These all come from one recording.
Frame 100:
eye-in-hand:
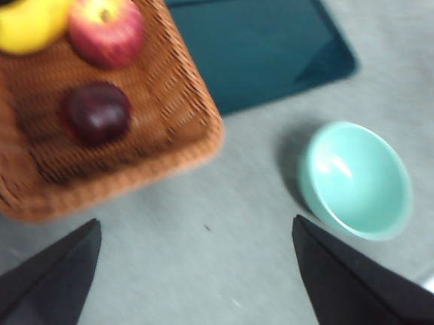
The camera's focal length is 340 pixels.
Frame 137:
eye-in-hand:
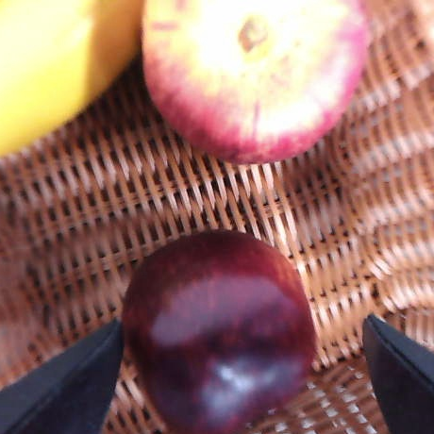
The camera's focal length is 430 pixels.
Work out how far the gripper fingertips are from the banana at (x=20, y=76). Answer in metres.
0.098

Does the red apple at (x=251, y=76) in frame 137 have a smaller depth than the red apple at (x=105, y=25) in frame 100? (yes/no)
Yes

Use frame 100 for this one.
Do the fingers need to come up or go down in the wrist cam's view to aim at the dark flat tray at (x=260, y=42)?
up

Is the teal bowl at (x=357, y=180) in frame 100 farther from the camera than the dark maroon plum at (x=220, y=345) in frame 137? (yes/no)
Yes

